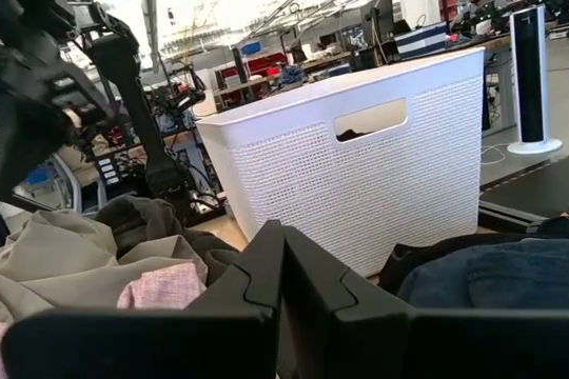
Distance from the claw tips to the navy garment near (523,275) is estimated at 18.5 centimetres.
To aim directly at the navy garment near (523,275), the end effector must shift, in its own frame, down.
